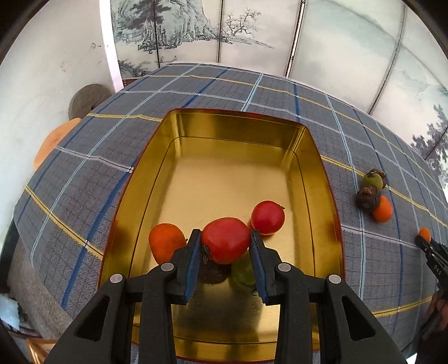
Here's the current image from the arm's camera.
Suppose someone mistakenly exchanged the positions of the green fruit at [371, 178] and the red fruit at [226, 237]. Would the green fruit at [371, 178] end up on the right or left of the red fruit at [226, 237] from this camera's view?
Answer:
left
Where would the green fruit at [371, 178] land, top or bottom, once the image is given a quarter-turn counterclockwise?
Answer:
top
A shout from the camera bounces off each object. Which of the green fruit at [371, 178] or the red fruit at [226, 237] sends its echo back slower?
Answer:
the green fruit
